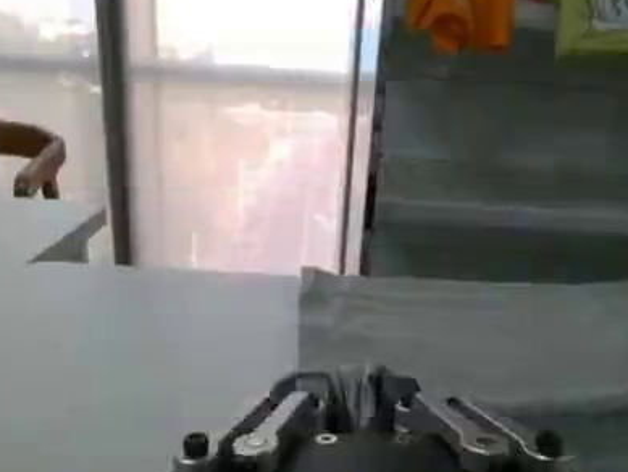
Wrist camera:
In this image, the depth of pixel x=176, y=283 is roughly 46.5 centimeters.
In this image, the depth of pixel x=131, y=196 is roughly 167.3 centimeters.
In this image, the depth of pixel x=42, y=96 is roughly 160.9 centimeters.
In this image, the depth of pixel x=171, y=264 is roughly 172.7 centimeters.
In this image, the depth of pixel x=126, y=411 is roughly 29.9 centimeters.
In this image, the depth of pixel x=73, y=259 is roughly 57.8 centimeters.
